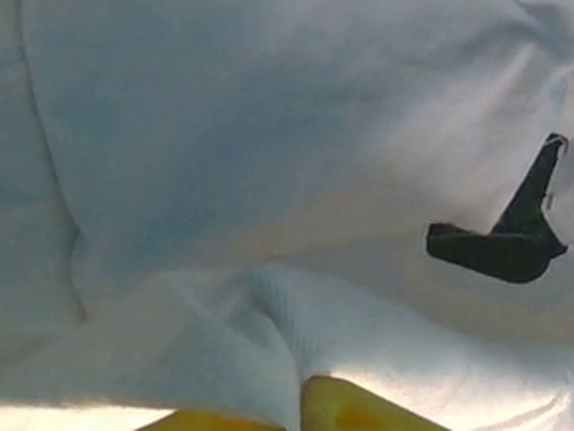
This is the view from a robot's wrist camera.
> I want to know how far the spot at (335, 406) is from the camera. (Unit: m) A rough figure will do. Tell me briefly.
Along the camera's viewing axis, the spot at (335, 406) is 0.08 m out.
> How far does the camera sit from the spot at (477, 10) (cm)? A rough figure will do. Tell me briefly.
The spot at (477, 10) has a depth from the camera of 27 cm.
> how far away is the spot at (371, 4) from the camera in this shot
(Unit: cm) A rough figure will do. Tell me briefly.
Measured from the camera, the spot at (371, 4) is 25 cm away.
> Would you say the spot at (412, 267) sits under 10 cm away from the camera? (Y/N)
N
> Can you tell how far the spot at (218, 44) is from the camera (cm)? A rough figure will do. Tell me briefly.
Along the camera's viewing axis, the spot at (218, 44) is 22 cm out.
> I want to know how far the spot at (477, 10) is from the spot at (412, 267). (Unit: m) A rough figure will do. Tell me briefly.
Straight-line distance, the spot at (477, 10) to the spot at (412, 267): 0.10 m.
